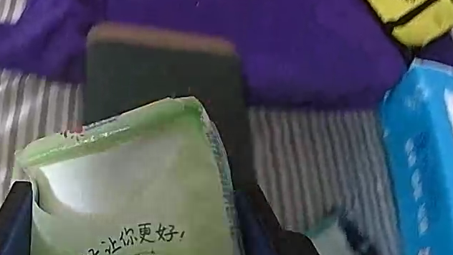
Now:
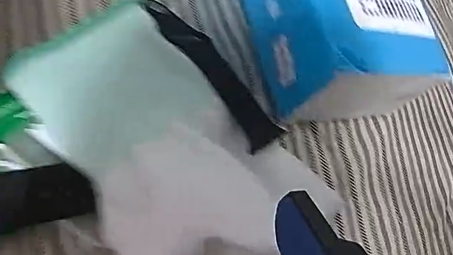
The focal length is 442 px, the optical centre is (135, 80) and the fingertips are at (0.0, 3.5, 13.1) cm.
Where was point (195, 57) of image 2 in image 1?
out of view
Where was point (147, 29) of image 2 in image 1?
[342, 243]
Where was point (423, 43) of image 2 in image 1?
out of view
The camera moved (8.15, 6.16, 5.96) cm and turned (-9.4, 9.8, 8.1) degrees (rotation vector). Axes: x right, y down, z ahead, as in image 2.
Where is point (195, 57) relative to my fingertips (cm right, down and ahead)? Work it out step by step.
Same point in image 1: out of view, so can't triangulate
Depth by eye ≈ 18.9 cm
Right of the camera = (x − centre x) × depth / focal length = (195 − 135) × 18.9 / 442 = 2.6 cm
Down from the camera = (y − centre y) × depth / focal length = (57 − 80) × 18.9 / 442 = -1.0 cm
Offset = (right, down, depth) − fingertips = (2.6, -1.0, 18.9) − (0.0, 3.5, 13.1) = (2.6, -4.5, 5.8) cm
Would the fingertips close on that exact spot? no
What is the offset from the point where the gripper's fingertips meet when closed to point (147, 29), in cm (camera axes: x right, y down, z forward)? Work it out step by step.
Same point in image 1: (342, 243)
Lens distortion: too large to triangulate
Depth by eye ≈ 18.7 cm
Right of the camera = (x − centre x) × depth / focal length = (147 − 135) × 18.7 / 442 = 0.5 cm
Down from the camera = (y − centre y) × depth / focal length = (29 − 80) × 18.7 / 442 = -2.2 cm
Offset = (right, down, depth) − fingertips = (0.5, -2.2, 18.7) − (0.0, 3.5, 13.1) = (0.5, -5.7, 5.6) cm
Would the fingertips close on that exact spot? no
